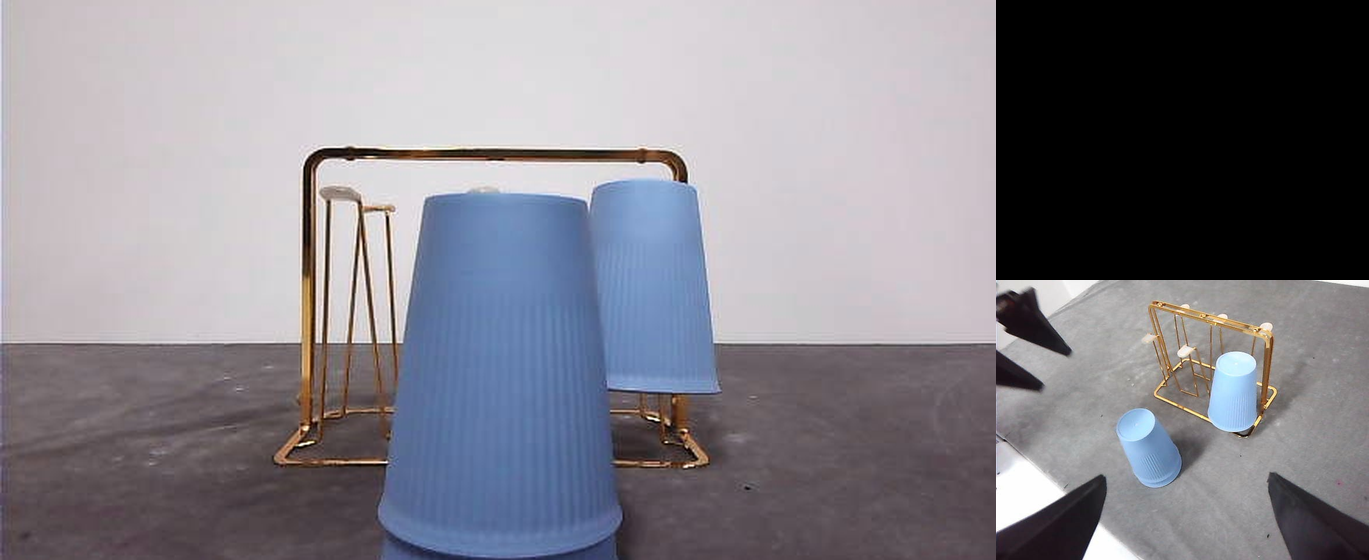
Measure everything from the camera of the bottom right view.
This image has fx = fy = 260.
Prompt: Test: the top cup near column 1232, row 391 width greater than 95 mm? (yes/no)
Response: no

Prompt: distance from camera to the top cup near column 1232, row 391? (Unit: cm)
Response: Close to 37.6 cm.

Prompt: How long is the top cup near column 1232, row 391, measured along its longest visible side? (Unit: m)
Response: 0.127 m, roughly.

